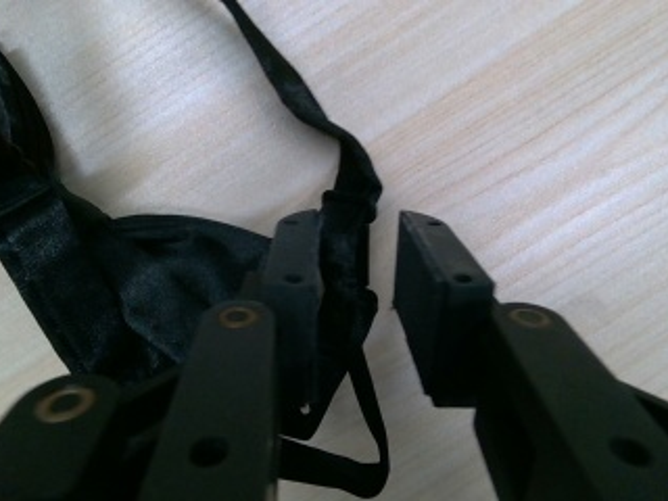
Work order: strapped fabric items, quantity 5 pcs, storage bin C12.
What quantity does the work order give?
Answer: The work order gives a quantity of 5 pcs.
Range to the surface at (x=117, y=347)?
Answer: 9.8 cm.
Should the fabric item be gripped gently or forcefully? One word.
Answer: Gently
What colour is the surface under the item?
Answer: Pale beige
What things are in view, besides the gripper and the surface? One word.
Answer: Fabric
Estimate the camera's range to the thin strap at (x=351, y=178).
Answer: 11.4 cm.
